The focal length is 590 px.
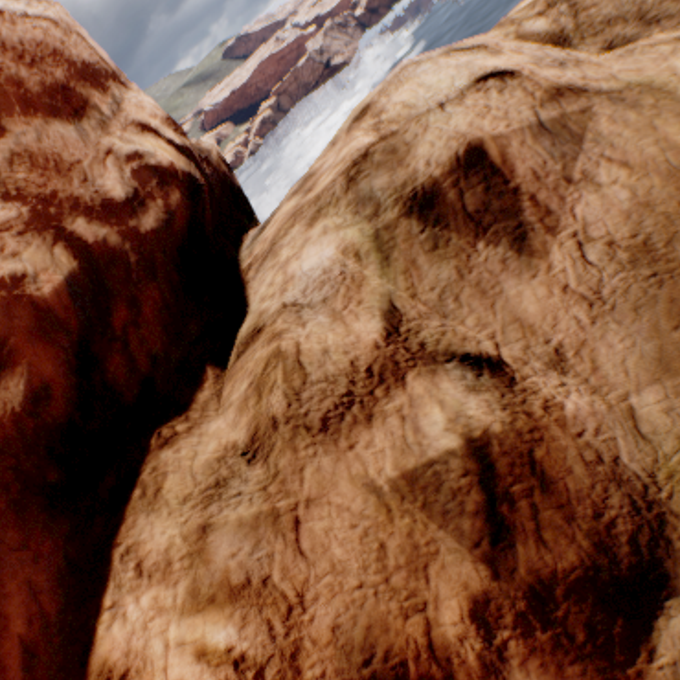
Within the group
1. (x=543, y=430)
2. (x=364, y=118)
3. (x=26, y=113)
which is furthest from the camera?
(x=364, y=118)

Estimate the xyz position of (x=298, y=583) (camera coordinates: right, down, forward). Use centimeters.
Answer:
(-21, 120, 280)

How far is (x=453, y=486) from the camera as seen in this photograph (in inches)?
124

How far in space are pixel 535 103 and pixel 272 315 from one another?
239cm

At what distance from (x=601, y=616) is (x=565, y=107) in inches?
130

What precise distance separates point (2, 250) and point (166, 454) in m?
1.54

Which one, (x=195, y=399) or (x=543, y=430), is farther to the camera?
(x=195, y=399)

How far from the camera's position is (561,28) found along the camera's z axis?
22.8ft

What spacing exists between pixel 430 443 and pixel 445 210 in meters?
1.84

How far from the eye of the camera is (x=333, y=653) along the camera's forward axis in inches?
104

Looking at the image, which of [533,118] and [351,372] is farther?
[533,118]

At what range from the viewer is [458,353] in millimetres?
3734

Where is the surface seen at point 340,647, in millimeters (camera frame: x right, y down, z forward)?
(-2, 1438, 2661)

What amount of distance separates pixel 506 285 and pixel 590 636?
2.09 meters

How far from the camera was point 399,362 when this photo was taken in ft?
11.9

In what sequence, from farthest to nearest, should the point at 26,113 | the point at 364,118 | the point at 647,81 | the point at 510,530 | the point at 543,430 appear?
the point at 364,118 → the point at 647,81 → the point at 26,113 → the point at 543,430 → the point at 510,530

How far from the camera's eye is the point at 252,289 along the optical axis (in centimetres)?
486

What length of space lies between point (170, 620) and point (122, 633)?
24 centimetres

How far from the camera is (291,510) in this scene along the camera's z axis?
3.00 metres

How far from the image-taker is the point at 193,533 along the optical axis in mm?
2923

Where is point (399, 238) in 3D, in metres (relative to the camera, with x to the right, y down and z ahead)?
(0.39, -0.71, 4.41)

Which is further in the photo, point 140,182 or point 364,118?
point 364,118

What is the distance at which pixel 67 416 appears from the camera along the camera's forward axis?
3071 millimetres
